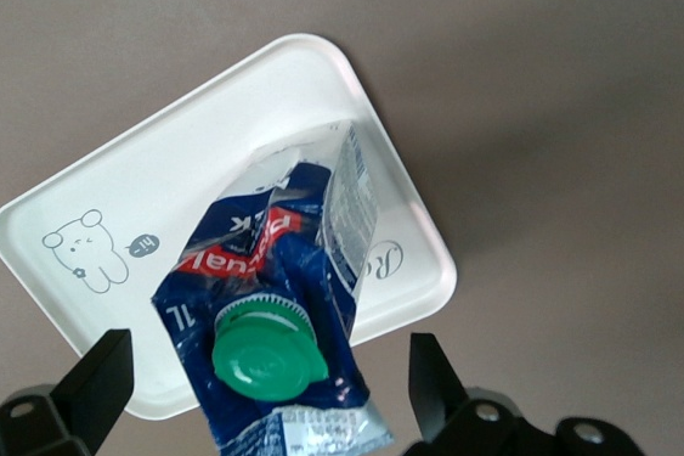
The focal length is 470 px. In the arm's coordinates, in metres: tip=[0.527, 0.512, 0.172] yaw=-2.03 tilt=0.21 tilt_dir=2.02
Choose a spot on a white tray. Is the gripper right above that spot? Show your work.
White tray: pixel (208, 184)
Where the gripper would land: (275, 344)
Error right in the image ≈ -0.080 m
Error up in the image ≈ 0.003 m
Image right, in the arm's axes = (cos(yaw), sin(yaw)) = (cos(-2.03), sin(-2.03)) = (-0.443, -0.896)
Image up, in the arm's axes = (-sin(yaw), cos(yaw)) = (0.896, -0.443)
Move = error right × image right + error up × image up = -0.080 × (-0.443, -0.896) + 0.003 × (0.896, -0.443) = (0.038, 0.070) m
New position = tip + move = (0.527, 0.512) + (0.038, 0.070) = (0.565, 0.582) m
Length of the move = √(0.038² + 0.070²) = 0.080 m
Lined up (within 0.02 m)? 0.080 ≥ 0.02, so no
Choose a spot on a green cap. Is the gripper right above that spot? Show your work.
Green cap: pixel (265, 358)
Where the gripper would land: (275, 344)
Error right in the image ≈ 0.003 m
Error up in the image ≈ 0.015 m, after correcting for the viewing angle (in raw pixels, the point is below the landing spot)
Image right, in the arm's axes = (cos(yaw), sin(yaw)) = (cos(-2.03), sin(-2.03)) = (-0.443, -0.896)
Image up, in the arm's axes = (-sin(yaw), cos(yaw)) = (0.896, -0.443)
Move = error right × image right + error up × image up = 0.003 × (-0.443, -0.896) + 0.015 × (0.896, -0.443) = (0.012, -0.009) m
New position = tip + move = (0.527, 0.512) + (0.012, -0.009) = (0.539, 0.503) m
Length of the move = √(0.012² + (-0.009)²) = 0.015 m
Lined up (within 0.02 m)? 0.015 < 0.02, so yes
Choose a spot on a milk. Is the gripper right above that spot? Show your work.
Milk: pixel (280, 293)
Where the gripper would land: (275, 344)
Error right in the image ≈ 0.005 m
Error up in the image ≈ 0.030 m
Image right, in the arm's axes = (cos(yaw), sin(yaw)) = (cos(-2.03), sin(-2.03)) = (-0.443, -0.896)
Image up, in the arm's axes = (-sin(yaw), cos(yaw)) = (0.896, -0.443)
Move = error right × image right + error up × image up = 0.005 × (-0.443, -0.896) + 0.030 × (0.896, -0.443) = (0.025, -0.018) m
New position = tip + move = (0.527, 0.512) + (0.025, -0.018) = (0.552, 0.494) m
Length of the move = √(0.025² + (-0.018)²) = 0.031 m
Lined up (within 0.02 m)? 0.031 ≥ 0.02, so no
